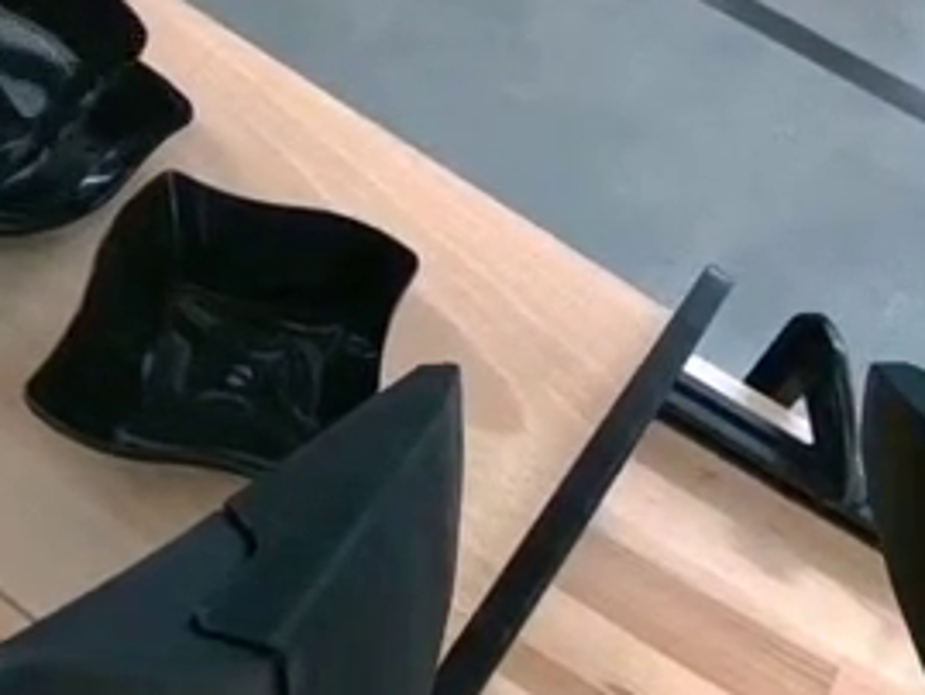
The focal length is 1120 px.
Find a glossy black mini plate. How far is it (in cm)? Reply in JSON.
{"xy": [221, 349], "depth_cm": 34.1}
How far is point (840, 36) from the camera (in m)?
2.056
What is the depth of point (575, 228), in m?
1.673
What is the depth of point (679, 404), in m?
0.535
